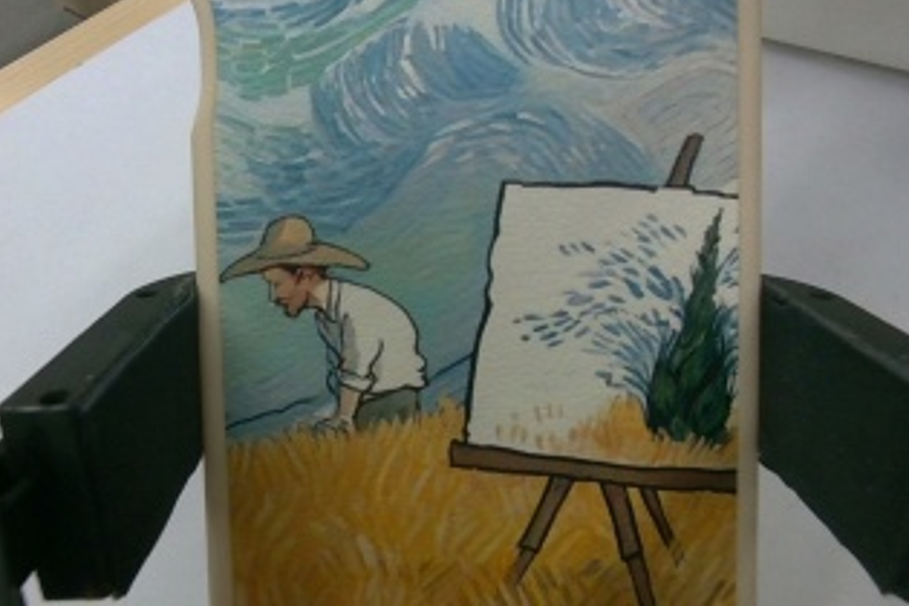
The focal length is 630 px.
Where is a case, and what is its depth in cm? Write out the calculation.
Location: (474, 272)
Edge pixels: (197, 259), (757, 259)
Apparent size = 757 - 197 = 560 px
Real size: about 7.2 cm
Depth = focal length * real size / apparent size = 630 * 7.2 / 560 = 8.1 cm
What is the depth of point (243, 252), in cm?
8.1
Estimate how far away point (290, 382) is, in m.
0.080
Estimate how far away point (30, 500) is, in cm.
6.1
